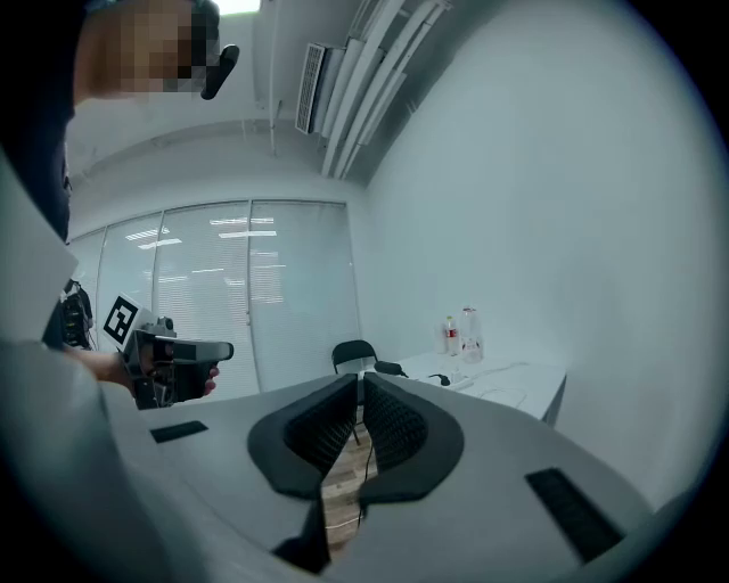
Input: How far does the camera sit from the surface at (351,286)?
A) 1.0 meters B) 1.8 meters
Output: B
Input: How far does the camera sit from the surface at (321,375)?
A) 1.6 meters B) 0.8 meters C) 1.1 meters
Output: A
Input: How far does the camera sit from the surface at (368,140)?
A) 1.5 meters B) 3.0 meters
Output: A
Input: How far does the camera sit from the surface at (344,148)?
A) 3.1 meters B) 0.7 meters C) 1.5 meters
Output: C
Input: How far does the camera sit from the surface at (281,163)?
A) 1.1 meters B) 2.6 meters C) 0.8 meters D) 1.7 meters
Output: D
Input: How far does the camera sit from the surface at (214,241)?
A) 6.0 meters B) 12.5 meters C) 1.4 meters D) 2.9 meters
Output: C
Input: Judge whether the surface at (286,280) lies more than 2.7 meters away from the camera.
A) Yes B) No
Output: B
